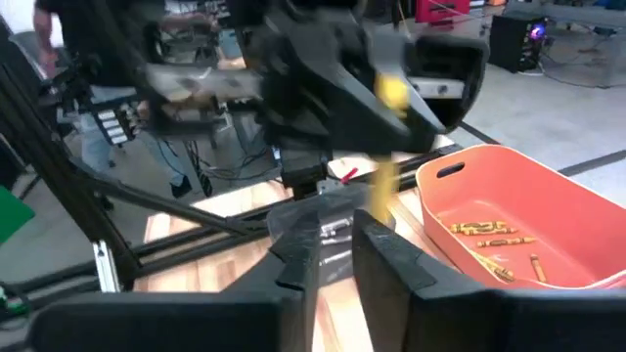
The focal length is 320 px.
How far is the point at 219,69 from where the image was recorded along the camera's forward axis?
0.497ft

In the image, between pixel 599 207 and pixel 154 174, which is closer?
pixel 599 207

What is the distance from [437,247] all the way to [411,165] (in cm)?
23.0

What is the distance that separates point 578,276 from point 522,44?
3.347 metres

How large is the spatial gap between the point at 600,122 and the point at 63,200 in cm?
310.1

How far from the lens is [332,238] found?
593 mm

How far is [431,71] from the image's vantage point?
190mm

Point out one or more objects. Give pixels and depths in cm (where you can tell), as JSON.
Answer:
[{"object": "yellow crayon", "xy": [387, 181]}, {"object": "orange bin", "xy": [509, 210], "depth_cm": 56.7}]

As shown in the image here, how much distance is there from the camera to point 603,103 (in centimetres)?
250.6

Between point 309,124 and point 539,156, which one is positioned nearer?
point 309,124

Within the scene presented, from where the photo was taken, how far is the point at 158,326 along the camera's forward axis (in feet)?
0.109

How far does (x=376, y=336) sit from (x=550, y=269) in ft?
1.729

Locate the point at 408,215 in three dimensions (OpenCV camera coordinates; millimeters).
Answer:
(191, 81, 620)

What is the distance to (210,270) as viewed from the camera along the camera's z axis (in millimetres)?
587

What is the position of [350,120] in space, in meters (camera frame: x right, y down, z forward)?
(0.016, -0.022, 0.128)

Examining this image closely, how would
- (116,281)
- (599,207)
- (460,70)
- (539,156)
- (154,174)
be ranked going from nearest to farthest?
(460,70), (599,207), (116,281), (539,156), (154,174)

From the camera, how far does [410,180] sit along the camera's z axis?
0.687 meters

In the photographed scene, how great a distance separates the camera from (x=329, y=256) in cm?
55.8
